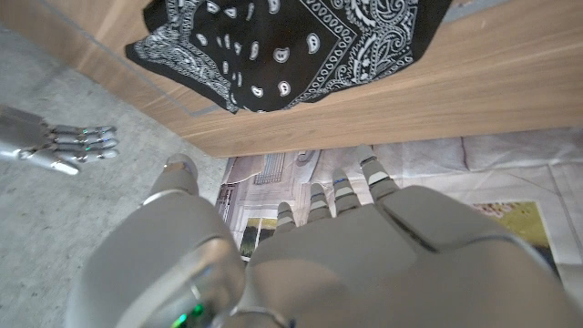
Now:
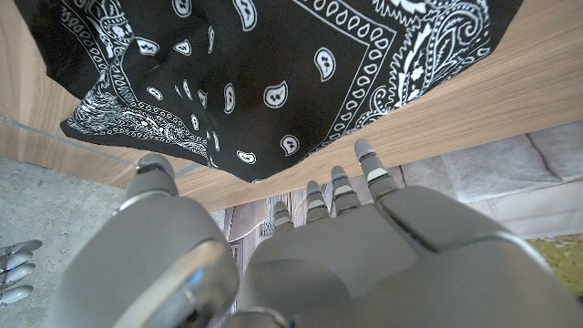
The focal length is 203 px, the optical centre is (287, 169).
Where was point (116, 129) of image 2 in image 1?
[164, 60]
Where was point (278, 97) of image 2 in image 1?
[282, 56]
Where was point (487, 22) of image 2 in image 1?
[409, 41]
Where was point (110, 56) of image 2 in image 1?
[180, 5]
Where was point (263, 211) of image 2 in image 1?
[260, 165]
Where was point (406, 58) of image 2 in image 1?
[359, 51]
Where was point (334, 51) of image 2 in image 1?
[319, 37]
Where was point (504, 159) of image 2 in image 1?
[441, 152]
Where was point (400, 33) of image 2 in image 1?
[358, 35]
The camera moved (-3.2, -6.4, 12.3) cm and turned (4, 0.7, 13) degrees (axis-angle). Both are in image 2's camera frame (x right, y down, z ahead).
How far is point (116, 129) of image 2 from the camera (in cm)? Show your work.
Same point in image 1: (164, 60)
Lens distortion: small, but non-square pixels can throw off triangulation
Depth ≈ 35.2 cm
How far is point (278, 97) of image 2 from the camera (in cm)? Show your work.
Same point in image 1: (282, 56)
Lens distortion: small, but non-square pixels can throw off triangulation
Depth ≈ 16.7 cm
